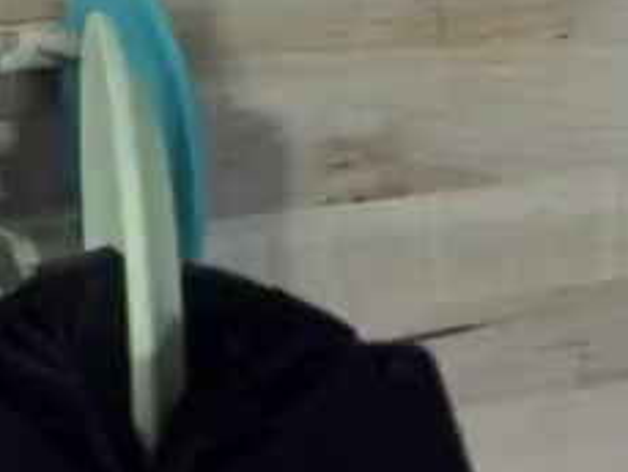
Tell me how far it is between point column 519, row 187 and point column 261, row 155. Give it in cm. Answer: The actual distance between point column 519, row 187 and point column 261, row 155 is close to 10.9 cm.
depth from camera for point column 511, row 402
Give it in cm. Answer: From the lens, point column 511, row 402 is about 43.8 cm away.
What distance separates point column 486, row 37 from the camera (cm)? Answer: Relative to the camera, point column 486, row 37 sits at a depth of 40.6 cm.
